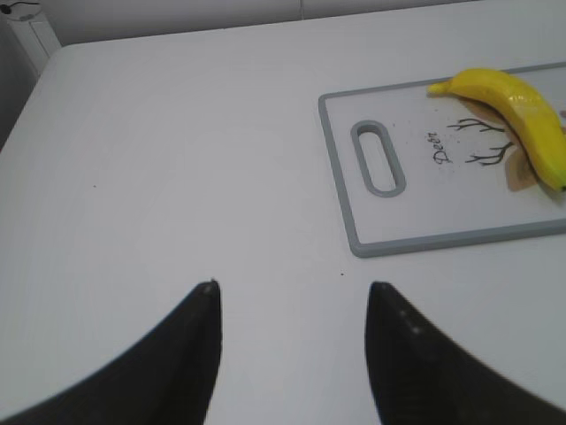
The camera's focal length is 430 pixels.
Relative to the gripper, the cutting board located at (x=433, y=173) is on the right.
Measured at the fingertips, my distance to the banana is 421 millimetres.
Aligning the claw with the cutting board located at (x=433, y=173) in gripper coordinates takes 144 millimetres right and 55 millimetres down.
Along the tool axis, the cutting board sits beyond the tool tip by 316 millimetres.
